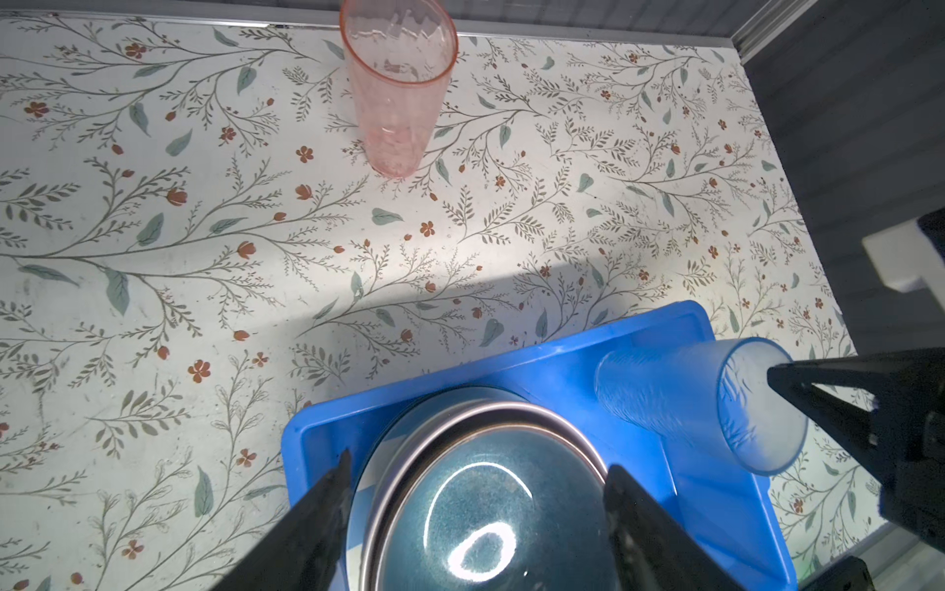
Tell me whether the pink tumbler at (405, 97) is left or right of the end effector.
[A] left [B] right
A

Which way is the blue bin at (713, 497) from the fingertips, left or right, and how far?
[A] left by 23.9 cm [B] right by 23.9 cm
B

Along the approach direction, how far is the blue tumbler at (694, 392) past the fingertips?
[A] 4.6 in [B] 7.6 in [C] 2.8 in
A

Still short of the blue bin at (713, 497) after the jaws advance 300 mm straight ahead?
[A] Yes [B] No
B

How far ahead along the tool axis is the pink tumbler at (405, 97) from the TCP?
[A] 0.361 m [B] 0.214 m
B

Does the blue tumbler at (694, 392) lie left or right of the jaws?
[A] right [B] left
A

